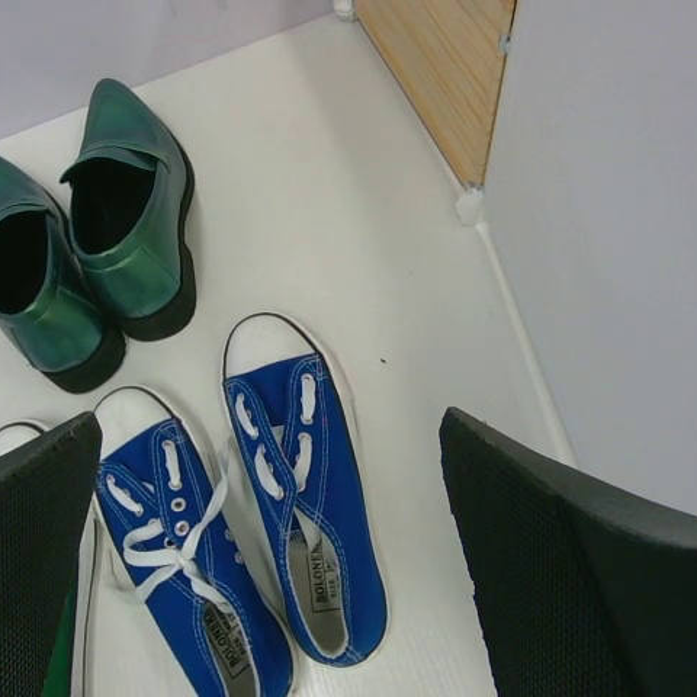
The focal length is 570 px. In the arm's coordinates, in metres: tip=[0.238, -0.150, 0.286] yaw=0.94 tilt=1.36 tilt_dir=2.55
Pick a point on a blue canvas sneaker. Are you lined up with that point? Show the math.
Blue canvas sneaker: at (159, 500)
Going straight down, the gripper lands at: (340, 546)
Error right in the picture ≈ -0.117 m
Error up in the picture ≈ 0.032 m
Picture right, in the arm's axes = (cos(yaw), sin(yaw)) = (cos(0.94), sin(0.94)) = (0.590, 0.808)
Picture up, in the arm's axes = (-sin(yaw), cos(yaw)) = (-0.808, 0.590)
Move = error right × picture right + error up × picture up = -0.117 × (0.590, 0.808) + 0.032 × (-0.808, 0.590) = (-0.095, -0.076) m
Target = tip + move = (0.238, -0.150) + (-0.095, -0.076) = (0.143, -0.226) m
Distance to move = √((-0.095)² + (-0.076)²) = 0.122 m
Lined up (within 0.02 m)? 0.122 ≥ 0.02, so no
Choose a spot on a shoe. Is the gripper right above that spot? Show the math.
Shoe: at (288, 405)
Going straight down, the gripper lands at: (340, 546)
Error right in the picture ≈ -0.032 m
Error up in the picture ≈ 0.096 m
Picture right, in the arm's axes = (cos(yaw), sin(yaw)) = (cos(0.94), sin(0.94)) = (0.590, 0.808)
Picture up, in the arm's axes = (-sin(yaw), cos(yaw)) = (-0.808, 0.590)
Move = error right × picture right + error up × picture up = -0.032 × (0.590, 0.808) + 0.096 × (-0.808, 0.590) = (-0.096, 0.031) m
Target = tip + move = (0.238, -0.150) + (-0.096, 0.031) = (0.142, -0.119) m
Distance to move = √((-0.096)² + 0.031²) = 0.101 m
Lined up (within 0.02 m)? 0.101 ≥ 0.02, so no
